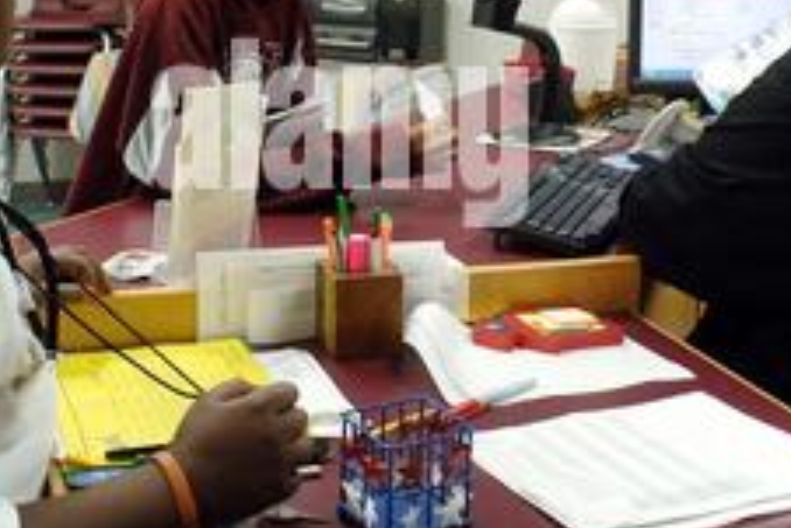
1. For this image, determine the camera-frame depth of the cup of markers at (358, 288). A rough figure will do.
2.22 m
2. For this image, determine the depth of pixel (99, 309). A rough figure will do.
2.24 m
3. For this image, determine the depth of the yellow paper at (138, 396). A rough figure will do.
2.08 m
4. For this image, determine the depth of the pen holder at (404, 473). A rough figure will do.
1.83 m
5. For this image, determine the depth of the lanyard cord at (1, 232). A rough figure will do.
1.89 m
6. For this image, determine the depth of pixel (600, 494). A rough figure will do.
1.91 m
